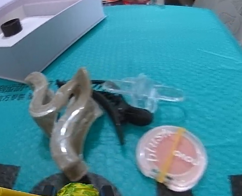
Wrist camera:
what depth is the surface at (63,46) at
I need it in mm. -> I'd estimate 301 millimeters.
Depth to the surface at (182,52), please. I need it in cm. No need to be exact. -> 28 centimeters.
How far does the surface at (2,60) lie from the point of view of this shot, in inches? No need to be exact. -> The depth is 10 inches.
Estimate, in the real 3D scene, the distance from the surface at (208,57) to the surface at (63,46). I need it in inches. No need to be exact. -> It's about 8 inches.
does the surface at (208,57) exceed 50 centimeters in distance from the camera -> Nope
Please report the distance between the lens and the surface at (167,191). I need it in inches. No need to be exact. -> 6 inches, roughly.
